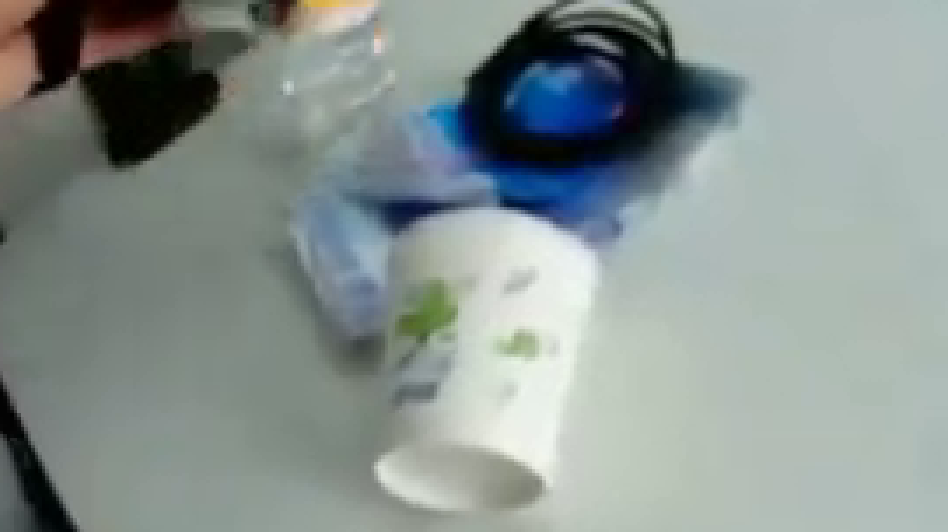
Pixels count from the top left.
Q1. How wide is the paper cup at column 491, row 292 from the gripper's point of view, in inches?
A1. about 2.2 in

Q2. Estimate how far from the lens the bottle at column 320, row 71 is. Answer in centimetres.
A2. about 37.9 cm

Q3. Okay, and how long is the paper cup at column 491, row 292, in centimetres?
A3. about 9.6 cm

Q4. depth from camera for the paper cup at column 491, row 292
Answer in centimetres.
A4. about 22.5 cm

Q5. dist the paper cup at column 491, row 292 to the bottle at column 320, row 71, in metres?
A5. about 0.215 m

